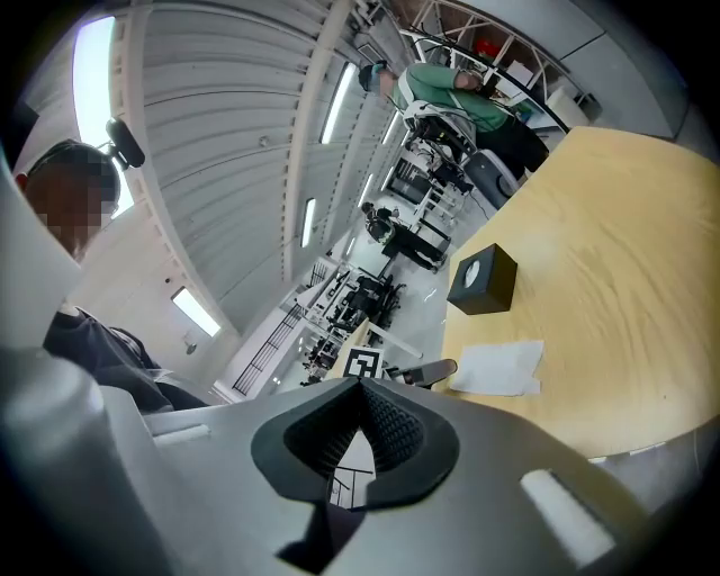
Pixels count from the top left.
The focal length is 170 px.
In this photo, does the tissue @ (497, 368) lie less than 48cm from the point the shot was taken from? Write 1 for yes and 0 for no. 1
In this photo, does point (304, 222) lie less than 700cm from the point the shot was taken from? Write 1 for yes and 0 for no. 1
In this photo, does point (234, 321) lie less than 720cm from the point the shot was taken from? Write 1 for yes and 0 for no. 1
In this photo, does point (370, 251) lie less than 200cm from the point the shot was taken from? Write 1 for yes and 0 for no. 0
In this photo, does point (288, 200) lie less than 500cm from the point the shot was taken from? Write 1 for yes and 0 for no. 1
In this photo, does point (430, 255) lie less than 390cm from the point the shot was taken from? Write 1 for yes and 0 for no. 1
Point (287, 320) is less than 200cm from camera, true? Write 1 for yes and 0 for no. 0
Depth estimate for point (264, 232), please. ~261cm.
